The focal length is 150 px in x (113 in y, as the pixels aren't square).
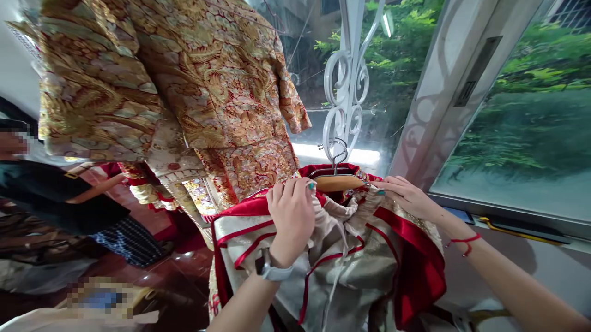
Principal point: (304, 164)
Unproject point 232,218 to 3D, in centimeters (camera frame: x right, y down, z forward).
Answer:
(-12.3, 12.3, 25.3)

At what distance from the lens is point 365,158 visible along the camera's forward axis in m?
1.14

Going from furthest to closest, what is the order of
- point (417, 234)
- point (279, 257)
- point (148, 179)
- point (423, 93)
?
point (148, 179) → point (423, 93) → point (417, 234) → point (279, 257)

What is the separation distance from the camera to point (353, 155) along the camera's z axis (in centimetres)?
114.1

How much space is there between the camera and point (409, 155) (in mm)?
568

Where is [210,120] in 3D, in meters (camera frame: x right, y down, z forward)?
(-0.230, -0.144, 0.366)

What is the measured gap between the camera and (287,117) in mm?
607

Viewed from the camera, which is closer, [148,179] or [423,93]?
[423,93]

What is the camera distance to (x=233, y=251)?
0.24 metres

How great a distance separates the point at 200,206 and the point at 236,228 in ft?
1.53

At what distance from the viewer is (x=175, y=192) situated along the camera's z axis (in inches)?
22.07

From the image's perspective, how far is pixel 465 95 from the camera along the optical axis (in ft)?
1.30

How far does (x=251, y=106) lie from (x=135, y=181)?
19.93 inches

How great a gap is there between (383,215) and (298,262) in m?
0.23

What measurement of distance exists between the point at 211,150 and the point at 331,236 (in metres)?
0.44

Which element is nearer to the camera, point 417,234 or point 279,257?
point 279,257

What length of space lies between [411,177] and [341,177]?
50.4 centimetres

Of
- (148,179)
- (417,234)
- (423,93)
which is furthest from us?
(148,179)

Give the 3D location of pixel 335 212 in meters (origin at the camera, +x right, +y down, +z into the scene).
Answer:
(0.064, 0.131, 0.300)

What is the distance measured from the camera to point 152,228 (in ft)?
5.32

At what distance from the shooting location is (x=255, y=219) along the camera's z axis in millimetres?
258

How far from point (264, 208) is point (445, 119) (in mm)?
606

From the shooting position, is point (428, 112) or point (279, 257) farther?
point (428, 112)
